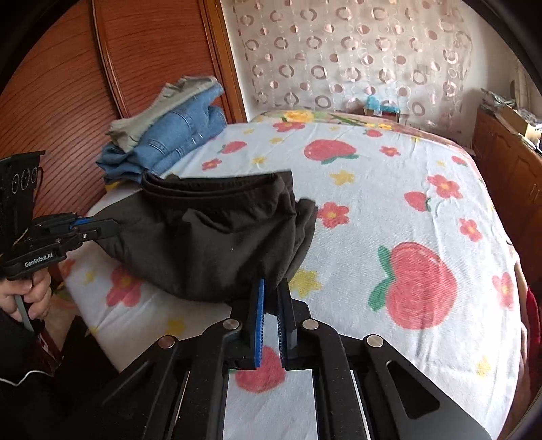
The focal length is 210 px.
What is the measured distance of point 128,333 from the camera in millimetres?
138

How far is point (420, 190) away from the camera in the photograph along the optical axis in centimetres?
19.1

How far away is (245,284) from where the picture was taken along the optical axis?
0.147 metres

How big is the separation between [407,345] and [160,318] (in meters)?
0.183

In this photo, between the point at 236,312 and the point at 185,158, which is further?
the point at 185,158

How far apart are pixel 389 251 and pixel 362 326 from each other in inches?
2.63

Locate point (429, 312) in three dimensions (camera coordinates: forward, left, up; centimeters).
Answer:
(11.0, -11.2, -5.6)

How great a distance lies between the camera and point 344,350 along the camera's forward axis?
63 mm

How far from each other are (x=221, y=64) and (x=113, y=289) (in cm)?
134.9

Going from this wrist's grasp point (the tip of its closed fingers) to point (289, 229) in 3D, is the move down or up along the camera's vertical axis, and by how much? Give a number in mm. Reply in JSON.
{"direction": "up", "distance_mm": 39}

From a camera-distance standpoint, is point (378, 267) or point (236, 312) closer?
point (236, 312)

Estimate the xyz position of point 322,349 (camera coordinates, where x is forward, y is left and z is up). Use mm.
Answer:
(64, -18, -40)

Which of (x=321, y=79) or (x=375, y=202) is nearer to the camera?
(x=375, y=202)

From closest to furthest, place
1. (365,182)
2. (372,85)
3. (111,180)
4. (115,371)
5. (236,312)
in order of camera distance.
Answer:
(236,312), (115,371), (365,182), (111,180), (372,85)

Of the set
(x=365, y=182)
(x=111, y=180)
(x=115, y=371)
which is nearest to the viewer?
(x=115, y=371)

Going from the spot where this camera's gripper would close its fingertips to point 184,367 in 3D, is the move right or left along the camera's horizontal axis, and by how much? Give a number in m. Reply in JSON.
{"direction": "left", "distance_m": 0.033}

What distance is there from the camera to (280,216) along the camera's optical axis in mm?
163

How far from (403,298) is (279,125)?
356mm

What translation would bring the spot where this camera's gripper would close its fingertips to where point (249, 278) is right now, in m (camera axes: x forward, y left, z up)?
(0.018, 0.015, 0.004)

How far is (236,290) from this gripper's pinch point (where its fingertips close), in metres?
0.032

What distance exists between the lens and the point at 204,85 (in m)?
0.312

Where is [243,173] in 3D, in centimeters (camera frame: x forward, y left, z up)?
(26.4, 3.4, 7.5)

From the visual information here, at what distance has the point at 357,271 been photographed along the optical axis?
146 millimetres

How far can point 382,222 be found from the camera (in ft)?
0.562

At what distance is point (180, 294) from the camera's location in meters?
0.152

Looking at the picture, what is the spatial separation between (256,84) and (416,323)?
2.284 meters

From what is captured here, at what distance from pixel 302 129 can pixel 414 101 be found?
1755 mm
